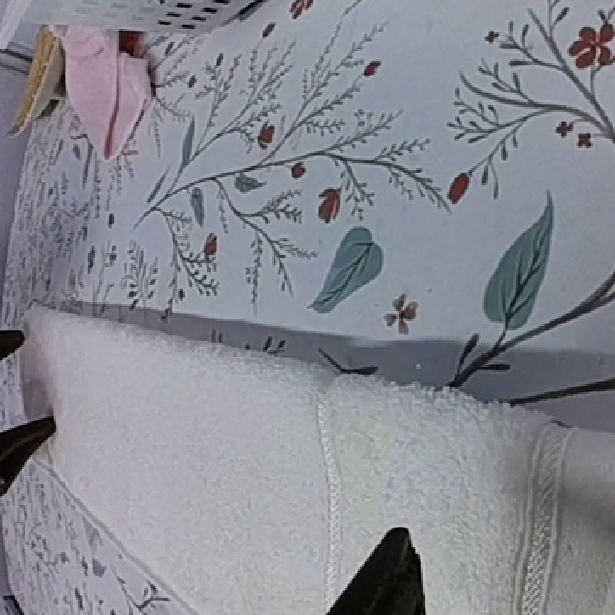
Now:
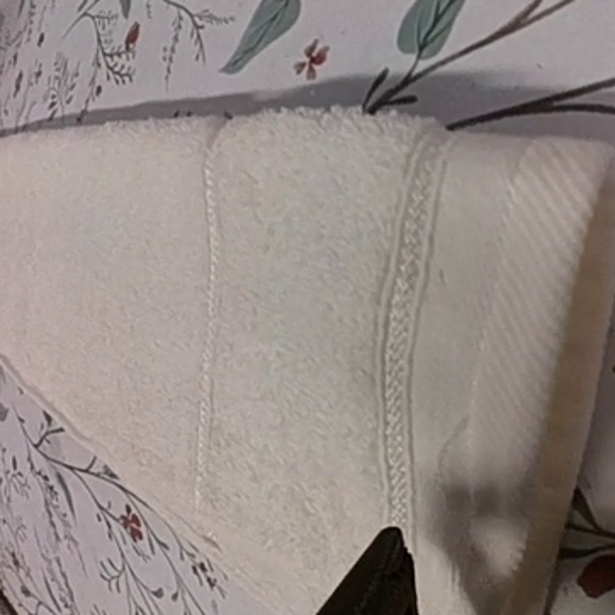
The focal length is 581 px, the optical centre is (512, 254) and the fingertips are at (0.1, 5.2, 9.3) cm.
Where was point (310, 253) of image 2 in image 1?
[436, 517]
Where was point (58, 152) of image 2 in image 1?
[152, 356]
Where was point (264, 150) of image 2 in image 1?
[379, 417]
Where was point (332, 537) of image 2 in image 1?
out of view
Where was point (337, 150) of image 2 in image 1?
[455, 433]
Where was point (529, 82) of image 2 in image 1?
[611, 359]
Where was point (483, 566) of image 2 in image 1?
out of view
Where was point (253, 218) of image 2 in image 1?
[373, 469]
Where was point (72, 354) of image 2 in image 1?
[181, 542]
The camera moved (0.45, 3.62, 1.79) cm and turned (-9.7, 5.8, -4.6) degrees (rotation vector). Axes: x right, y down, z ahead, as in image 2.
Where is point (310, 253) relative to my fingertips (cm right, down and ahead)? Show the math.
Same point in image 1: (436, 517)
Lens distortion: too large to triangulate
Depth by eye ≈ 11.5 cm
Right of the camera ≈ -4.2 cm
Down from the camera ≈ 0.0 cm
Offset = (right, down, depth) − fingertips = (-4.2, 0.0, 11.5) − (0.1, 5.2, 9.3) = (-4.3, -5.2, 2.2) cm
Between the fingers? no
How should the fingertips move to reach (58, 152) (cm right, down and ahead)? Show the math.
Same point in image 1: (152, 356)
Lens distortion: too large to triangulate
Depth by eye ≈ 18.3 cm
Right of the camera ≈ -18.4 cm
Down from the camera ≈ -4.2 cm
Offset = (right, down, depth) − fingertips = (-18.4, -4.2, 18.3) − (0.1, 5.2, 9.3) = (-18.5, -9.4, 9.0) cm
Between the fingers? no
